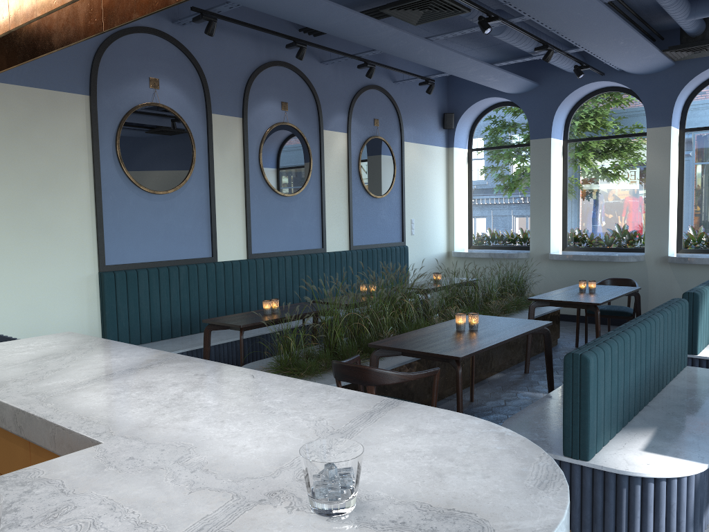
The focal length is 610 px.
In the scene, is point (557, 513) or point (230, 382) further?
point (230, 382)

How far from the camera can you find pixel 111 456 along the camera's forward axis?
130cm

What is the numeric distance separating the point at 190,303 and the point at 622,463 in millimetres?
4400

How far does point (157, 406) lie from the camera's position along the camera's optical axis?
1.64 meters

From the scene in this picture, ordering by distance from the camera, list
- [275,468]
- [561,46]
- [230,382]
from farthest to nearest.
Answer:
[561,46] → [230,382] → [275,468]

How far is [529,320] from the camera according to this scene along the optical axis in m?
4.82

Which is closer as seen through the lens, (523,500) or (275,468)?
(523,500)

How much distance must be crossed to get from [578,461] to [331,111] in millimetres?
5850

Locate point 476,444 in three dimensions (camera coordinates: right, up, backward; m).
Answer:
(0.26, -0.39, -1.33)

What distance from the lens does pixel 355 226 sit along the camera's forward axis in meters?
8.22

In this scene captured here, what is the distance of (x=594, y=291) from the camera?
21.0ft

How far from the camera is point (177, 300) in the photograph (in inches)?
235

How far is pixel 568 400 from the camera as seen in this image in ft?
9.35

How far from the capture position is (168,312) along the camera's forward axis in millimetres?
5910

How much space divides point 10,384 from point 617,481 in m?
2.49

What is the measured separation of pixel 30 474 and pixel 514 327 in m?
3.77

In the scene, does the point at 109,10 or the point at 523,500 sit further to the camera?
the point at 109,10

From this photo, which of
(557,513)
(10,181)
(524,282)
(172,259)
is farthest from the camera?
(524,282)

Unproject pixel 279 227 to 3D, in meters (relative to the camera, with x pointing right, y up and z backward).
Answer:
(-0.87, 0.45, -7.13)

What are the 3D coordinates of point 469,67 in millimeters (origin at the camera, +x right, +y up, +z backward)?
(1428, 2456, -7604)

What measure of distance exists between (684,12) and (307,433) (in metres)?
6.67

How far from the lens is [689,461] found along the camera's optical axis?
280cm

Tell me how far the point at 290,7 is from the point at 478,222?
5912mm
